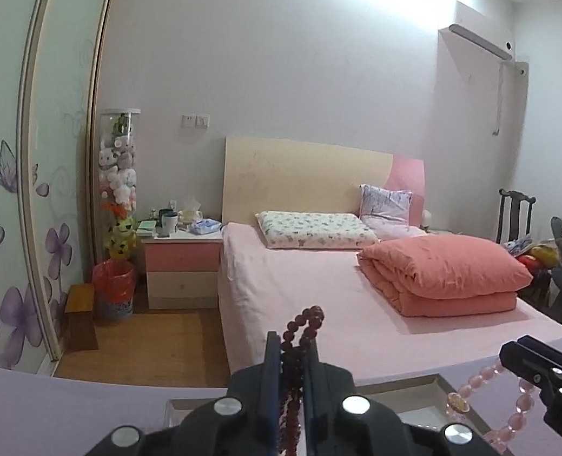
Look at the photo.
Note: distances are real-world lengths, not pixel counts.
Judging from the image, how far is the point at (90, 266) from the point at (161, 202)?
65.6 cm.
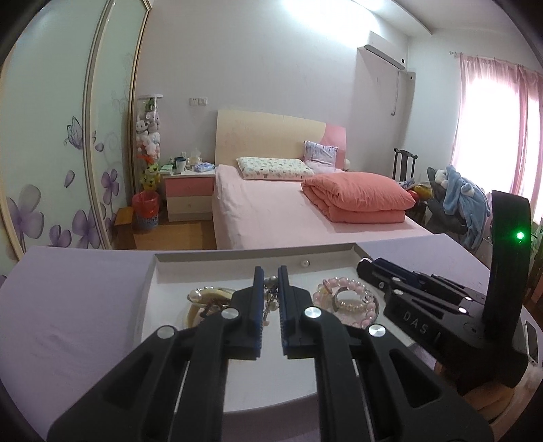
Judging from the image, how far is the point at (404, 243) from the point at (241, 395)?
48.1 cm.
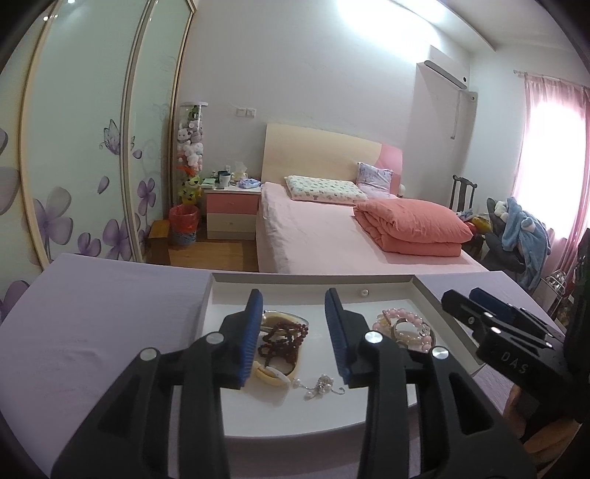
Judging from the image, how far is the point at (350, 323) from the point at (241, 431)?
15.5 cm.
